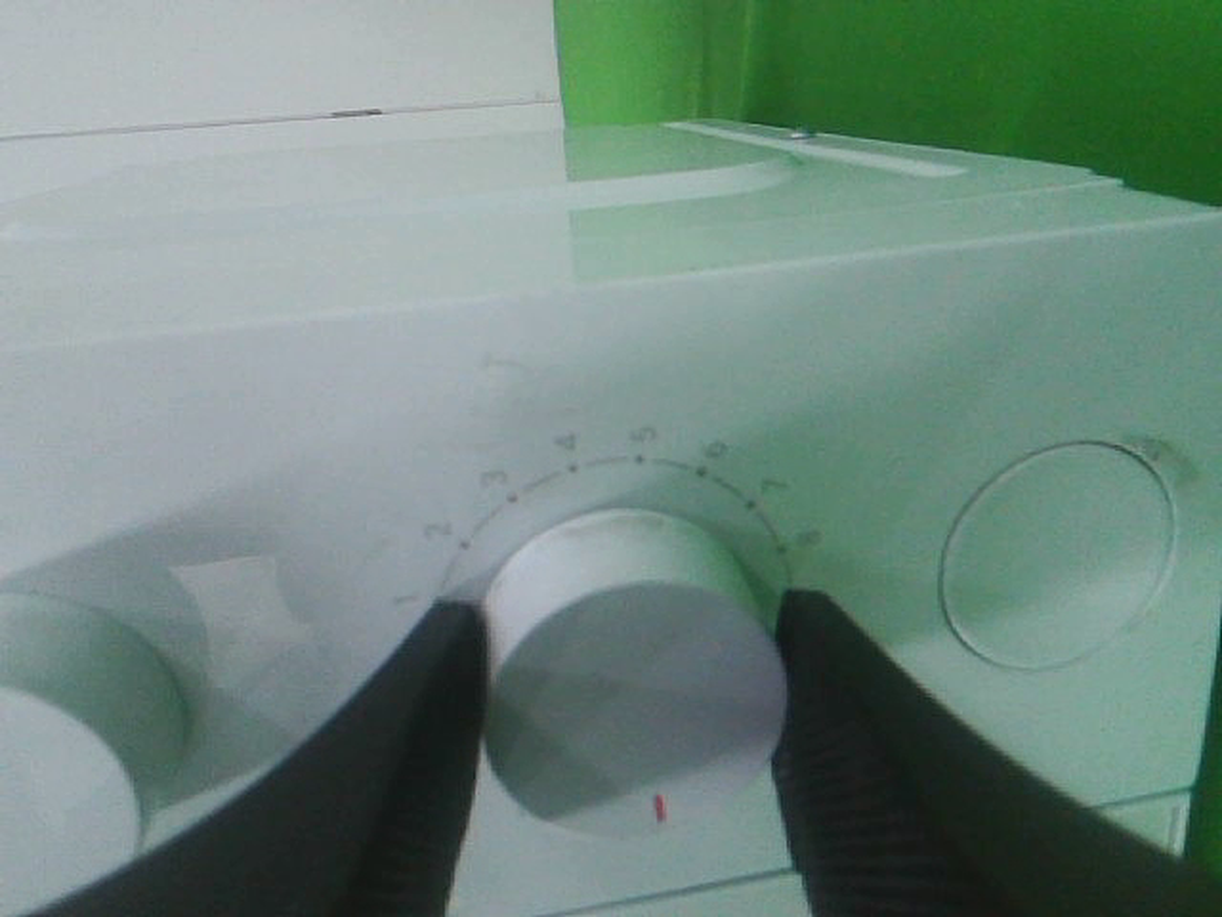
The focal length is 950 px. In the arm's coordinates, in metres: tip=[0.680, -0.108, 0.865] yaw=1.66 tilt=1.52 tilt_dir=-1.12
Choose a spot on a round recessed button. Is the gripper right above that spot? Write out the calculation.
Round recessed button: pixel (1058, 556)
Where the gripper would land: (612, 672)
Gap right in the image ≈ -0.014 m (as if seen from straight overhead; perspective puts the point's pixel right of the landing spot)
Gap up in the image ≈ 0.003 m
Image right, in the arm's axes = (cos(yaw), sin(yaw)) = (cos(1.66), sin(1.66)) = (-0.089, 0.996)
Image up, in the arm's axes = (-sin(yaw), cos(yaw)) = (-0.996, -0.089)
Move = gap right × image right + gap up × image up = -0.014 × (-0.089, 0.996) + 0.003 × (-0.996, -0.089) = (-0.002, -0.014) m
Target = tip + move = (0.680, -0.108) + (-0.002, -0.014) = (0.678, -0.122) m
Distance to move = √((-0.002)² + (-0.014)²) = 0.014 m
Lined up (within 0.02 m)? 0.014 < 0.02, so yes
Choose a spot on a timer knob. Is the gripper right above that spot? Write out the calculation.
Timer knob: pixel (621, 711)
Where the gripper would land: (612, 672)
Gap right in the image ≈ 0.010 m
Gap up in the image ≈ 0.007 m (as if seen from straight overhead; perspective puts the point's pixel below the landing spot)
Image right, in the arm's axes = (cos(yaw), sin(yaw)) = (cos(1.66), sin(1.66)) = (-0.089, 0.996)
Image up, in the arm's axes = (-sin(yaw), cos(yaw)) = (-0.996, -0.089)
Move = gap right × image right + gap up × image up = 0.010 × (-0.089, 0.996) + 0.007 × (-0.996, -0.089) = (-0.008, 0.009) m
Target = tip + move = (0.680, -0.108) + (-0.008, 0.009) = (0.672, -0.099) m
Distance to move = √((-0.008)² + 0.009²) = 0.012 m
Lined up (within 0.02 m)? 0.012 < 0.02, so yes
